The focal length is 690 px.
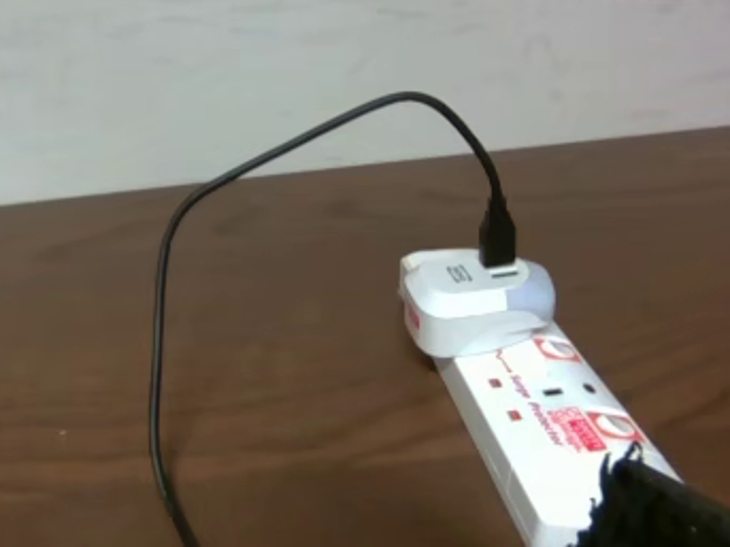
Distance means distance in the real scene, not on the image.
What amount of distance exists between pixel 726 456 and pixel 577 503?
97 millimetres

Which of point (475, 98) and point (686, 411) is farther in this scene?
point (475, 98)

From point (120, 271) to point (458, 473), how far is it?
280mm

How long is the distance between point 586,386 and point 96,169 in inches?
17.35

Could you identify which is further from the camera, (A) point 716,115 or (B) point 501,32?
(A) point 716,115

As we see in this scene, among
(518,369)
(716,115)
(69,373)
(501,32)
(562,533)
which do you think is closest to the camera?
(562,533)

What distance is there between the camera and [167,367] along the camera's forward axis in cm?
38.1

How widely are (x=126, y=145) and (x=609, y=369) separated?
0.417m

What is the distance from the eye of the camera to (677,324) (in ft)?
1.393

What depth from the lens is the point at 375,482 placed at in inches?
12.31

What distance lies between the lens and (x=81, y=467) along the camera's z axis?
31.2 cm

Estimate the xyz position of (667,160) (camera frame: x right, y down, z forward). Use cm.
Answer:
(24.5, -9.4, 63.1)

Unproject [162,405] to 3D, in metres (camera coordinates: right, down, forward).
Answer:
(-0.107, 0.070, 0.354)

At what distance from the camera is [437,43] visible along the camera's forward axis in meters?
0.599

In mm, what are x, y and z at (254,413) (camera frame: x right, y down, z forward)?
(-57, 72, 349)

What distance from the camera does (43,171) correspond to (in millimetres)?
572

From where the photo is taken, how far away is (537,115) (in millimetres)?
652

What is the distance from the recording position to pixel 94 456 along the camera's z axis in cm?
31.9

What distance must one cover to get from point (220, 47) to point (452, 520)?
0.419 metres

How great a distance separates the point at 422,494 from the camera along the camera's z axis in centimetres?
30.8

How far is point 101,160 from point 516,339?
0.399 metres

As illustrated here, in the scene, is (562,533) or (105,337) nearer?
(562,533)

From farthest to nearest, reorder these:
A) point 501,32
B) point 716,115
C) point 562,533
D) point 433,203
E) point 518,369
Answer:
1. point 716,115
2. point 501,32
3. point 433,203
4. point 518,369
5. point 562,533
